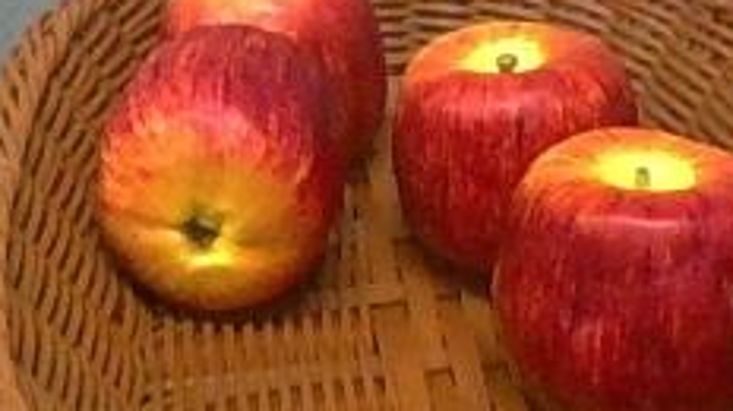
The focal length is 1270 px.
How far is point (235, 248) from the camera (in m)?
0.322
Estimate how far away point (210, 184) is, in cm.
31.4
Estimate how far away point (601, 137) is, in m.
0.302
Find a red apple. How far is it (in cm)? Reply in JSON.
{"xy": [219, 147], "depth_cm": 31.1}
